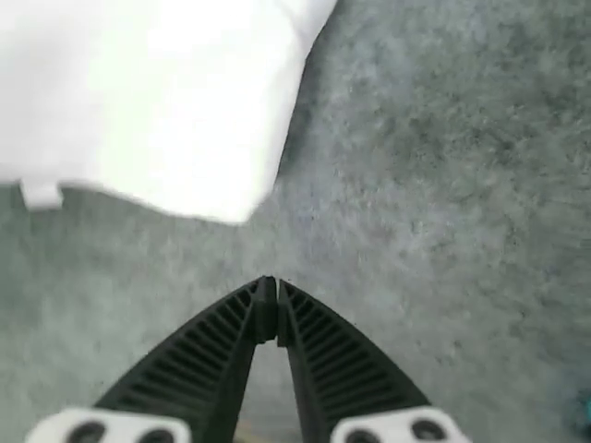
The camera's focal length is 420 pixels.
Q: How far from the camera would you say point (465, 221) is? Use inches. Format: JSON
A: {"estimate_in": 7.8}
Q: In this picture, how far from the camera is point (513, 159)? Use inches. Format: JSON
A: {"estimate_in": 7.4}
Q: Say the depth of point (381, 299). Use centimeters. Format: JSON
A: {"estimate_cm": 21.3}
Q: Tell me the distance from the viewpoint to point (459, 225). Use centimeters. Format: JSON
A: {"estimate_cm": 20.0}
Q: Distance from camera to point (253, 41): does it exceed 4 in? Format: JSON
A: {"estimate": true}
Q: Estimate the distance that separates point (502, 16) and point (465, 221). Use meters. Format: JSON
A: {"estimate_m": 0.088}
